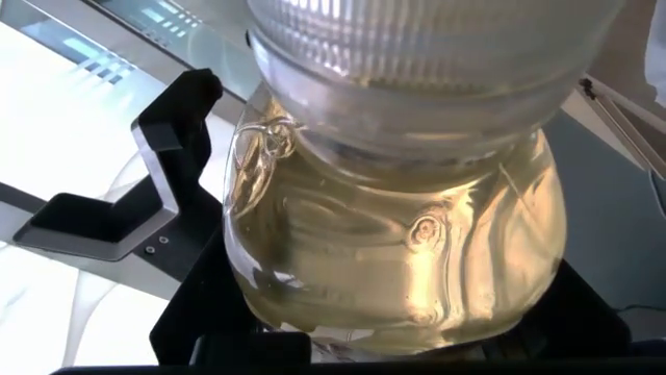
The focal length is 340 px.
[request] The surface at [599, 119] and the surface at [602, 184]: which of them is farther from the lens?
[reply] surface at [602, 184]
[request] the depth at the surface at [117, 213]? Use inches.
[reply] 11.1
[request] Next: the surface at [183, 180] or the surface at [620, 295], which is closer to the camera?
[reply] surface at [183, 180]
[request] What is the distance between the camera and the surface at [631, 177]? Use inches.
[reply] 45.6
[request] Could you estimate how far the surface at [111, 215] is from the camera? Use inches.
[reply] 11.2
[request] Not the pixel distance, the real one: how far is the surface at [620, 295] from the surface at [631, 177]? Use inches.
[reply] 16.2
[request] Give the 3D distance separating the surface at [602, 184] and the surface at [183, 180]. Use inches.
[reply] 57.1
